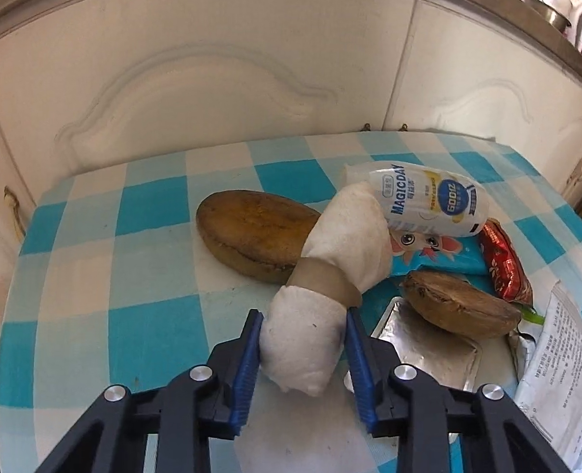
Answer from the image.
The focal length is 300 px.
Point (415, 197) appears at a camera distance of 0.149 meters.
Measured from the camera, point (501, 138) is 0.374 meters away.
Point (151, 422) and point (122, 246) are 0.137 meters apart.
Point (151, 422) is at a depth of 0.064 meters.
By my estimate, point (190, 110) is 0.234 meters from the camera.
Along the camera's viewing axis, point (427, 59) is 0.252 meters out.
Point (122, 246) is at a depth of 0.172 meters.
